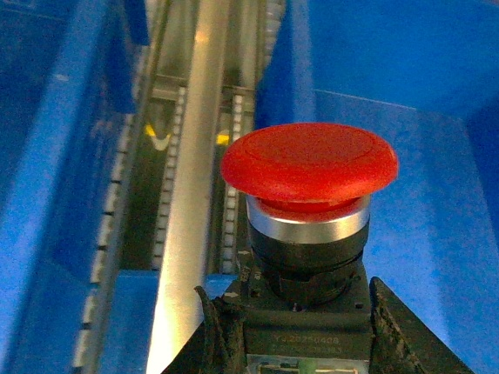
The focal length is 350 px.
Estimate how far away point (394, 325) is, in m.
0.075
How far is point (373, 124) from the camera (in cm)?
43.7
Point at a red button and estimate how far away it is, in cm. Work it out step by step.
Location: (302, 167)
Edges: (221, 167), (397, 167)
Size in the image = 397 - 221 = 176 px
Real size ≈ 3.8 cm
Distance = focal length * real size / size in the image = 350 * 3.8 / 176 = 7.6 cm
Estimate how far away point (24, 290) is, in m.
0.131
